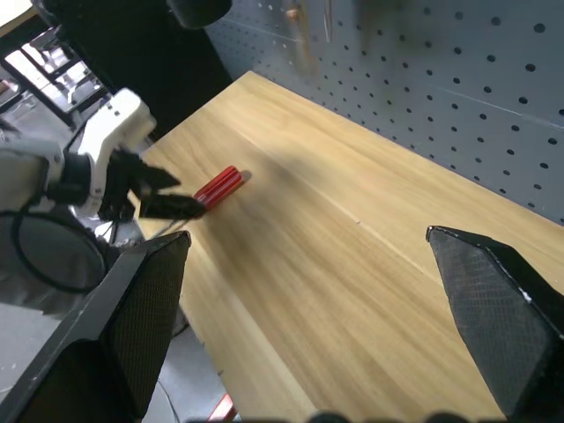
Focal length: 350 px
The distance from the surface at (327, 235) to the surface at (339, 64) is 17.8 cm.
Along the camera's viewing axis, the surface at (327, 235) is 34.1 cm out.
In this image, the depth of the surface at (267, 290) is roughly 33.0 cm.
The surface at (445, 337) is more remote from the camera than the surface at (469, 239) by 17.0 cm.
